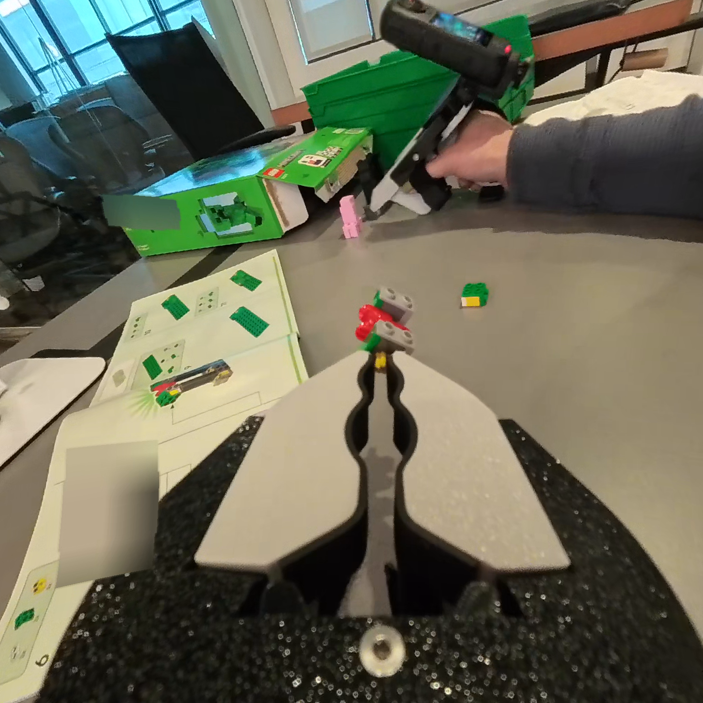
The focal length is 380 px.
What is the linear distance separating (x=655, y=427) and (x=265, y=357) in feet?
0.77

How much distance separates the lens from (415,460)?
81mm

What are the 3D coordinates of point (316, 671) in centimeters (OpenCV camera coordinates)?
(-0.4, 4.0, 4.5)

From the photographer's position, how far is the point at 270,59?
3955 millimetres

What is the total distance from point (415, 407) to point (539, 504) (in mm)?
37

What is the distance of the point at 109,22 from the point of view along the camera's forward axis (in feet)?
14.72

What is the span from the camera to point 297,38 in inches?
154.79

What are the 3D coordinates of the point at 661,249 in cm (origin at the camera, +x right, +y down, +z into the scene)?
(23.0, -7.3, 27.4)

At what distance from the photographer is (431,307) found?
0.983 feet

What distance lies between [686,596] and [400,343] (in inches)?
5.19

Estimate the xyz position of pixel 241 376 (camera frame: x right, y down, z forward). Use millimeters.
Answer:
(-75, 19, 273)

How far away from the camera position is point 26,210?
288.2 centimetres

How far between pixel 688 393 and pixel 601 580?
0.18 metres

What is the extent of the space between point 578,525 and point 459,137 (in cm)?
39.7

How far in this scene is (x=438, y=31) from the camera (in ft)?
1.11

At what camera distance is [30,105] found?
4.73 metres

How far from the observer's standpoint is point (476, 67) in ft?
1.11

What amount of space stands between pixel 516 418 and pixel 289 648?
0.18 meters
